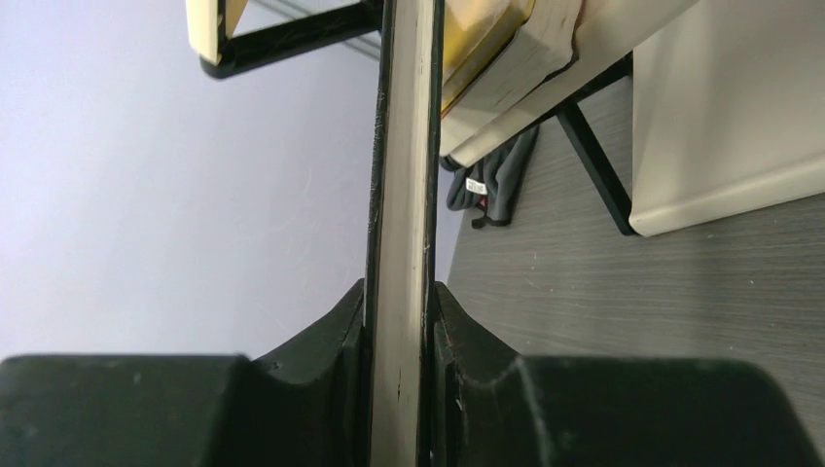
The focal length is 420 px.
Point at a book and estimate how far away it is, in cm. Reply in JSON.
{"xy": [399, 292], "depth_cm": 10.4}
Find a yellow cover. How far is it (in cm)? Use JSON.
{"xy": [483, 21], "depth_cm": 22.7}
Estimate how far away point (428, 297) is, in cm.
10.5
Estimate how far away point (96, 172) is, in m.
0.670
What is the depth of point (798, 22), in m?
0.324
